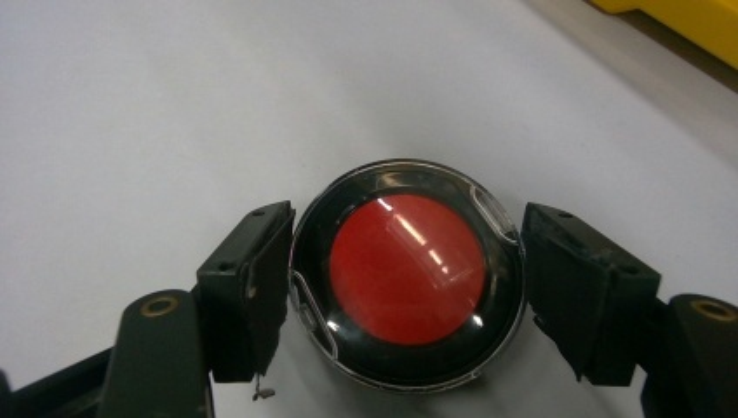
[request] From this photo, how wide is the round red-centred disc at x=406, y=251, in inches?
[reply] 1.3 inches
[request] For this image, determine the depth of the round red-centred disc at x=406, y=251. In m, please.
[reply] 0.083 meters
